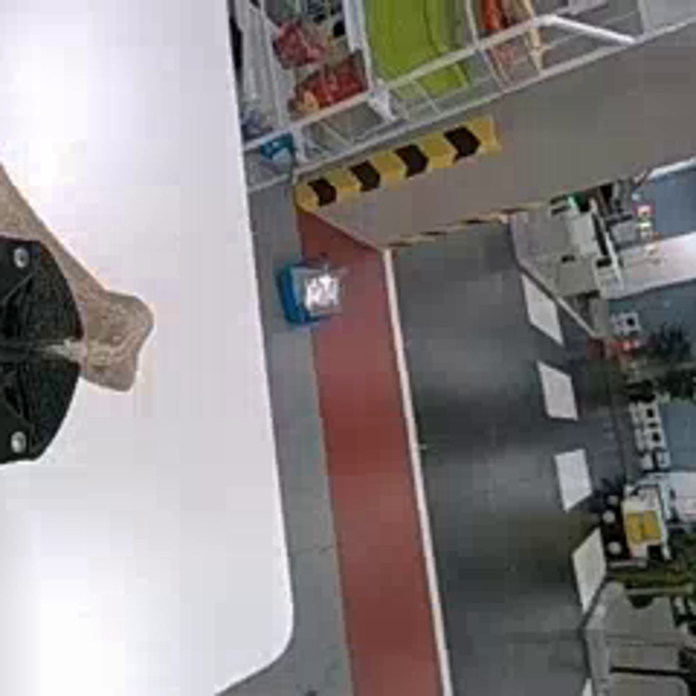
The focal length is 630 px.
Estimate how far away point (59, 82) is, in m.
0.488
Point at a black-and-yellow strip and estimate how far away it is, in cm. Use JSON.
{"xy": [465, 140], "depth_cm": 220.5}
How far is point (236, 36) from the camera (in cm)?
216.6
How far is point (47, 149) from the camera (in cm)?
46.6
